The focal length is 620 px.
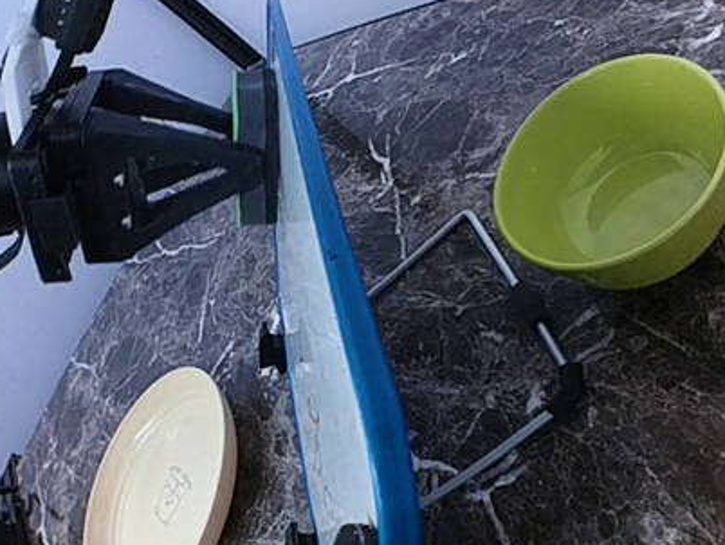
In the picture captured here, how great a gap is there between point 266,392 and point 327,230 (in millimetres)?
319

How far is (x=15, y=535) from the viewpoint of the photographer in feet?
2.05

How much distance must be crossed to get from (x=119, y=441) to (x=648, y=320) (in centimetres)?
43.4

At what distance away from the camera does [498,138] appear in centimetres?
38.5

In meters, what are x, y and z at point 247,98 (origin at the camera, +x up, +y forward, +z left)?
(0.074, 0.255, 0.050)

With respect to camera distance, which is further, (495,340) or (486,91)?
(486,91)

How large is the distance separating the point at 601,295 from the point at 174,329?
440 mm

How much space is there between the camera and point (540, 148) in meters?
0.29

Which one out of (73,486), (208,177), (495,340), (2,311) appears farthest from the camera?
(2,311)

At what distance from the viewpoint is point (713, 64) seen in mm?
281

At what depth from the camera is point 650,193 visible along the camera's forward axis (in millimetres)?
264

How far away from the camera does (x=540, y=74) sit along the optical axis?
0.39 meters

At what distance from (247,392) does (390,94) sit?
10.90 inches

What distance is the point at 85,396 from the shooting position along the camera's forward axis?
2.257 ft

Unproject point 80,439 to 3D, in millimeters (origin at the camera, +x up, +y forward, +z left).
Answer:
(-191, 636, 320)

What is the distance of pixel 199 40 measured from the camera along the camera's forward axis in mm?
920

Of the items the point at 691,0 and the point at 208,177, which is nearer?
the point at 208,177

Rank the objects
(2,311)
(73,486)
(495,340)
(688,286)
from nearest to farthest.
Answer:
(688,286)
(495,340)
(73,486)
(2,311)

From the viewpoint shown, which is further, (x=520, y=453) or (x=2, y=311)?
(x=2, y=311)

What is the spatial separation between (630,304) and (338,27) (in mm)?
616

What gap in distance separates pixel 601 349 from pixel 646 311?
1.02 inches

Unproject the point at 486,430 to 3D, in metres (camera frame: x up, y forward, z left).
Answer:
(-0.074, 0.280, -0.057)

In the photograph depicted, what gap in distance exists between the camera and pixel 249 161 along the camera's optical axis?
0.26 metres
